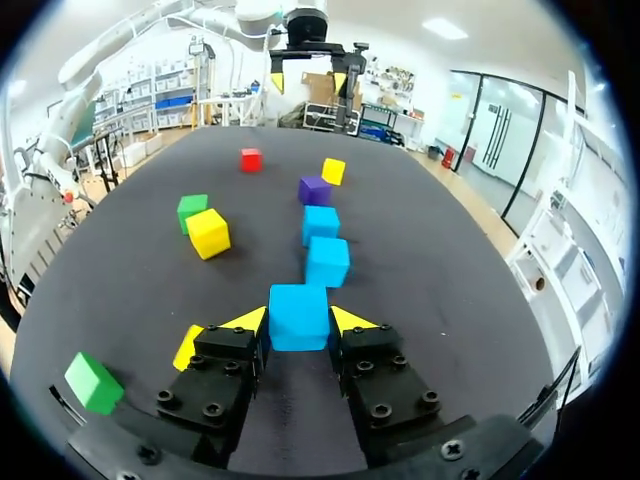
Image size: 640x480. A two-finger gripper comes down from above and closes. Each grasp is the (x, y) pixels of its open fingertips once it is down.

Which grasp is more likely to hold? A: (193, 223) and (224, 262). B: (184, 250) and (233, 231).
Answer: B

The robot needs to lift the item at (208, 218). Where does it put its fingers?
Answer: [[184, 251], [232, 229]]

